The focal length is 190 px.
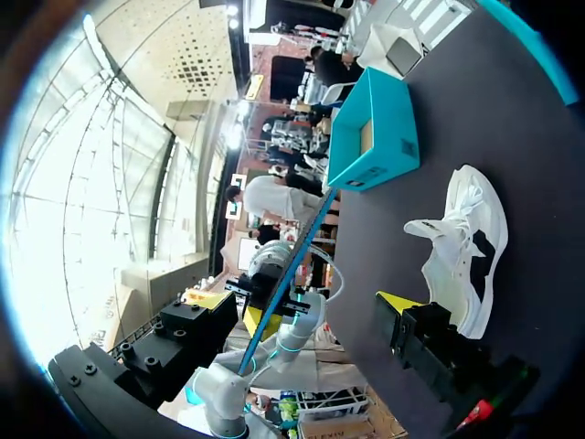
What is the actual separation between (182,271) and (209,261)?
1.354 m

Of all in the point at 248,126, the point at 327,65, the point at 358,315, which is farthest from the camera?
the point at 248,126

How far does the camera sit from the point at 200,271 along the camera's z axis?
6.208m

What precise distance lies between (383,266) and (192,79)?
7.141m

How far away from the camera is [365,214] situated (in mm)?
691

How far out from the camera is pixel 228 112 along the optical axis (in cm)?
533.8

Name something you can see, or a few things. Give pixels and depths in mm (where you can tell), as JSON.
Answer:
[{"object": "shoe", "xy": [462, 243], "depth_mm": 190}, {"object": "shoebox", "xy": [370, 136]}]

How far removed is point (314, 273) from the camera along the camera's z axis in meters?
2.529

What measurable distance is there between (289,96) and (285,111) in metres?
0.564

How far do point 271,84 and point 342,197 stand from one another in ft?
19.216

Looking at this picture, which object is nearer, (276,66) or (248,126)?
(276,66)

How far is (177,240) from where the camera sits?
224.14 inches

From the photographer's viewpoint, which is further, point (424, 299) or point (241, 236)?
point (241, 236)

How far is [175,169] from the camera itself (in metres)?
5.277

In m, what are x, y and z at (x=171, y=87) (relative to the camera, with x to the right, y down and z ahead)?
(-4.406, -4.515, 3.892)

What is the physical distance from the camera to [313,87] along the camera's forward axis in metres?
2.507

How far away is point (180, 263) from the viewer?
5466mm

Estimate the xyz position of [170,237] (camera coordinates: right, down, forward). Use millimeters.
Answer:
(-4622, 417, 5396)
